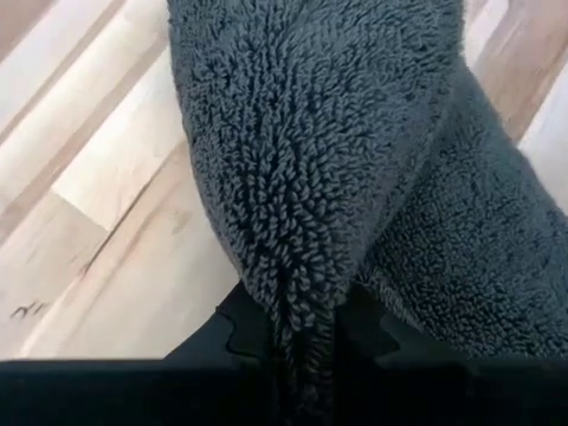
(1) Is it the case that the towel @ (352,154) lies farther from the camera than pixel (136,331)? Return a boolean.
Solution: False
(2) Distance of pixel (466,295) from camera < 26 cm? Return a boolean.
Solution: True
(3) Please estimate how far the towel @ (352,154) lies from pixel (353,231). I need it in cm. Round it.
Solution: Approximately 2 cm.
